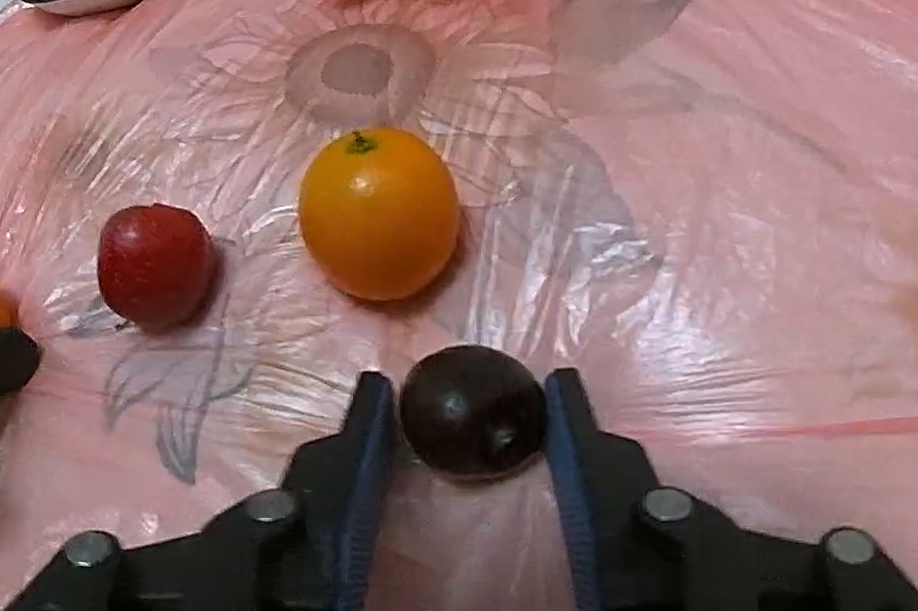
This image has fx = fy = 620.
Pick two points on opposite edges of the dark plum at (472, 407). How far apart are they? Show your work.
True span ≈ 2.6 cm
Opposite edges: (466, 344), (481, 482)
Span in the image = √((481 - 466)² + (482 - 344)²) = 139 px
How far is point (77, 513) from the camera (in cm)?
11.1
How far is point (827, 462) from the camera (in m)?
0.098
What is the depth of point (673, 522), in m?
0.067
